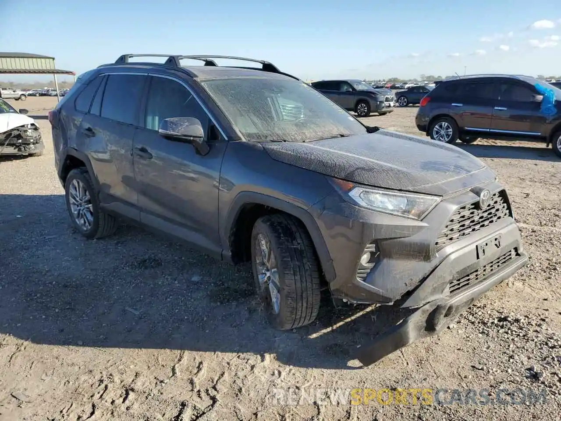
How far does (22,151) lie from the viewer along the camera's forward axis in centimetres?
1026

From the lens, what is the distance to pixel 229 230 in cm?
333

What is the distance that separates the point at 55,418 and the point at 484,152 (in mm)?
10672

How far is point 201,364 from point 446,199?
187cm

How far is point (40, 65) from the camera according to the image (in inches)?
1506

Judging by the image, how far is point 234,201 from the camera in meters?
3.21

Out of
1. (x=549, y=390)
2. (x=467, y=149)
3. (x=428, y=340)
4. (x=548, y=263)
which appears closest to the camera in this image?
(x=549, y=390)

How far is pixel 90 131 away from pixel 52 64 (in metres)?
40.3

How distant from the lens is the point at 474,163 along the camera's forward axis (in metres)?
3.32

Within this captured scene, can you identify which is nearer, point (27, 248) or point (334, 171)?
point (334, 171)

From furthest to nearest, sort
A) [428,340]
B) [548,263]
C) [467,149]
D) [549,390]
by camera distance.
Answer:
1. [467,149]
2. [548,263]
3. [428,340]
4. [549,390]

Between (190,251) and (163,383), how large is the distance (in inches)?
81.5

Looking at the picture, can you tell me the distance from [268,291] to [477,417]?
60.0 inches

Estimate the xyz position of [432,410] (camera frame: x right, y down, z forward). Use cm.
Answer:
(83, 109, 246)

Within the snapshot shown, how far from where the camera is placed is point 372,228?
8.38ft

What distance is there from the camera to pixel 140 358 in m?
3.00

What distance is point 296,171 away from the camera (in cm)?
288

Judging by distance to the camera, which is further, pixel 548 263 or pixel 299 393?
pixel 548 263

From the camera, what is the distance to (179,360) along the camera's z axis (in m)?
2.96

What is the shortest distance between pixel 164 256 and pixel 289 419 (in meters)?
2.62

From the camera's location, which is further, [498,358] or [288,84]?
[288,84]

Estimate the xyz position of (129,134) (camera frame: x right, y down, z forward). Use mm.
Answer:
(-1412, -709, 4223)

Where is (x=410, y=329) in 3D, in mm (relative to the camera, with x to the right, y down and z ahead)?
(740, 675, 2562)
